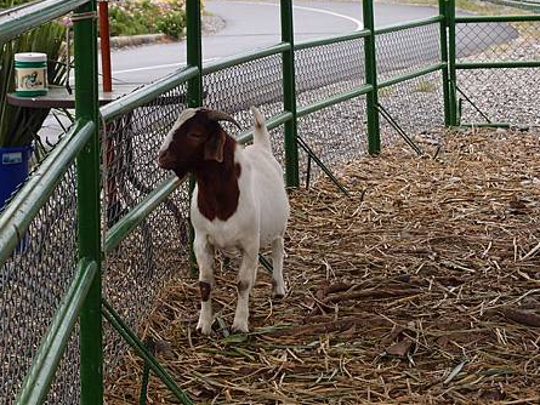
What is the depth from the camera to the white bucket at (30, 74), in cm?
540.2
